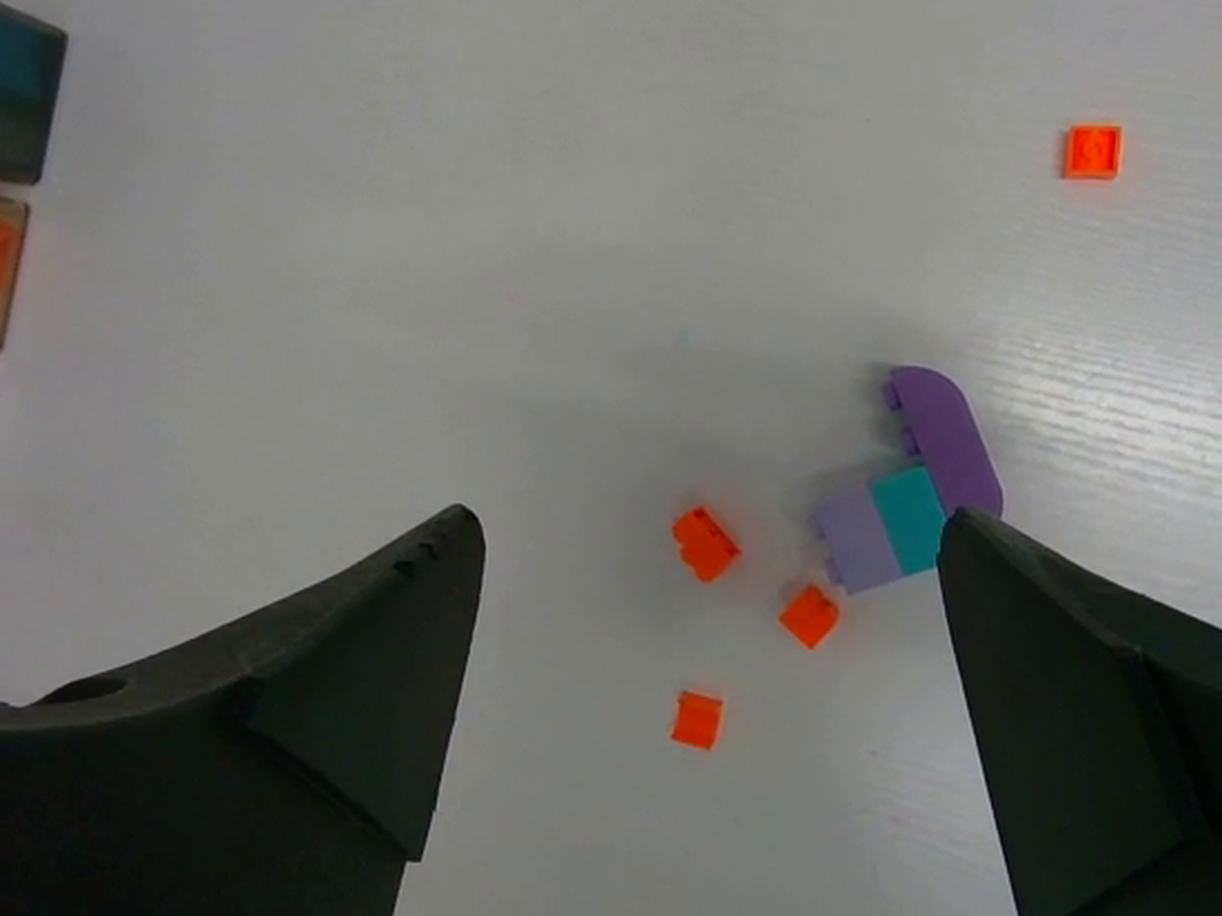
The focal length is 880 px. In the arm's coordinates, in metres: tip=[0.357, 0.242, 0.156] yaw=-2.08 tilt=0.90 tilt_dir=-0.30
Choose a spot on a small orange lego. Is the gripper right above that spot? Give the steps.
Small orange lego: at (697, 721)
Where the gripper would land: (833, 469)
Offset right in the picture ≈ -0.051 m
Offset up in the picture ≈ -0.094 m
Picture right, in the arm's axes = (cos(yaw), sin(yaw)) = (cos(-2.08), sin(-2.08)) = (-0.487, -0.873)
Picture up, in the arm's axes = (-sin(yaw), cos(yaw)) = (0.873, -0.487)
Move = offset right * picture right + offset up * picture up = -0.051 * (-0.487, -0.873) + (-0.094) * (0.873, -0.487) = (-0.057, 0.090) m
Goal = tip + move = (0.357, 0.242) + (-0.057, 0.090) = (0.300, 0.332) m
Length of the move = sqrt((-0.057)^2 + 0.090^2) = 0.107 m
Lined up (within 0.02 m)? 0.107 >= 0.02, so no
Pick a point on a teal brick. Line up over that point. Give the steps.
Teal brick: at (910, 506)
Where the gripper would land: (833, 469)
Offset right in the picture ≈ 0.029 m
Offset up in the picture ≈ -0.010 m
Picture right, in the arm's axes = (cos(yaw), sin(yaw)) = (cos(-2.08), sin(-2.08)) = (-0.487, -0.873)
Picture up, in the arm's axes = (-sin(yaw), cos(yaw)) = (0.873, -0.487)
Move = offset right * picture right + offset up * picture up = 0.029 * (-0.487, -0.873) + (-0.010) * (0.873, -0.487) = (-0.023, -0.020) m
Goal = tip + move = (0.357, 0.242) + (-0.023, -0.020) = (0.334, 0.222) m
Length of the move = sqrt((-0.023)^2 + (-0.020)^2) = 0.030 m
Lined up before moving (within 0.02 m)? 0.030 >= 0.02, so no
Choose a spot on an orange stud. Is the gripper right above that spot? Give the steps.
Orange stud: at (706, 548)
Where the gripper would land: (833, 469)
Offset right in the picture ≈ -0.044 m
Offset up in the picture ≈ -0.028 m
Picture right, in the arm's axes = (cos(yaw), sin(yaw)) = (cos(-2.08), sin(-2.08)) = (-0.487, -0.873)
Picture up, in the arm's axes = (-sin(yaw), cos(yaw)) = (0.873, -0.487)
Move = offset right * picture right + offset up * picture up = -0.044 * (-0.487, -0.873) + (-0.028) * (0.873, -0.487) = (-0.003, 0.052) m
Goal = tip + move = (0.357, 0.242) + (-0.003, 0.052) = (0.354, 0.294) m
Length of the move = sqrt((-0.003)^2 + 0.052^2) = 0.052 m
Lined up (within 0.02 m)? 0.052 >= 0.02, so no
